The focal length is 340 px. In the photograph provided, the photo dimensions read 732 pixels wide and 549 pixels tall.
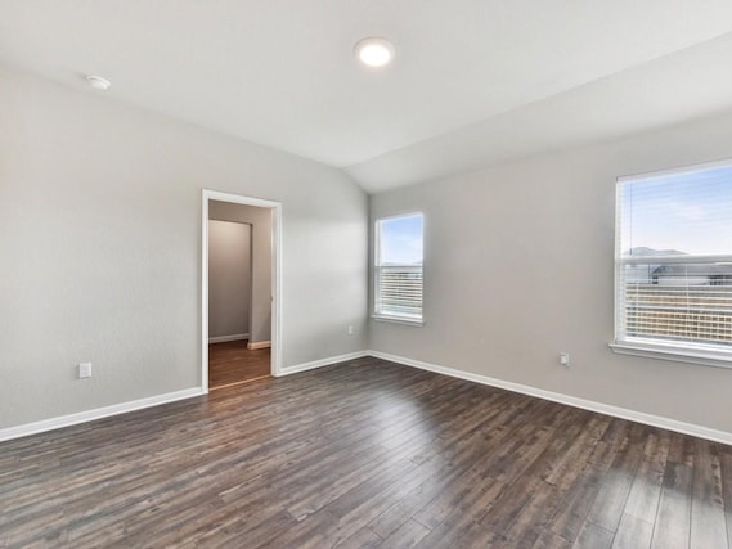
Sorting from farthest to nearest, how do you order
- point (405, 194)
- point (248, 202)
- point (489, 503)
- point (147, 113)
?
point (405, 194), point (248, 202), point (147, 113), point (489, 503)

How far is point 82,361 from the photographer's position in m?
3.03

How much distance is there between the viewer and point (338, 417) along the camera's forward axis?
3096 mm

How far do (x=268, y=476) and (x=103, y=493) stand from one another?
0.92 metres

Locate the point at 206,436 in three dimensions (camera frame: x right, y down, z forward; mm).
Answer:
(-1247, 1275, 2748)

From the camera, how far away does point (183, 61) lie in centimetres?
251

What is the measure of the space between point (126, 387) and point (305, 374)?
6.05 feet

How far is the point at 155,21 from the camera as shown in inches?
83.3

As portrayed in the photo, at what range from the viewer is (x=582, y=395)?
3.22m

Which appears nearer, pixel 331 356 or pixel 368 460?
pixel 368 460

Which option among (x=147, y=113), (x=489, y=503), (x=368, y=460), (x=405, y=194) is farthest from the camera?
(x=405, y=194)

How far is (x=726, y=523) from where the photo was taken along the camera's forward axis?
169cm

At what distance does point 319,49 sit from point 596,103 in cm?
224

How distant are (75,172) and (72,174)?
0.02 metres

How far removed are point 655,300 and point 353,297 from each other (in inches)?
140

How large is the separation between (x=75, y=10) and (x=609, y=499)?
4191 millimetres

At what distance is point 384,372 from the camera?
14.7 feet

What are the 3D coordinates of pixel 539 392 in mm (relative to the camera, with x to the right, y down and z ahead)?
(1831, 1243, 3508)

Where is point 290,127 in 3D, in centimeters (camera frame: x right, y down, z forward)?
(-79, -154, 362)

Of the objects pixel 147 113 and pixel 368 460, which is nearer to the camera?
pixel 368 460

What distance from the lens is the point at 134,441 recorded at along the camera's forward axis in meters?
2.68

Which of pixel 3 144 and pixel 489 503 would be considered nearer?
pixel 489 503

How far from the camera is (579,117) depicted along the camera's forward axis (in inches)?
114
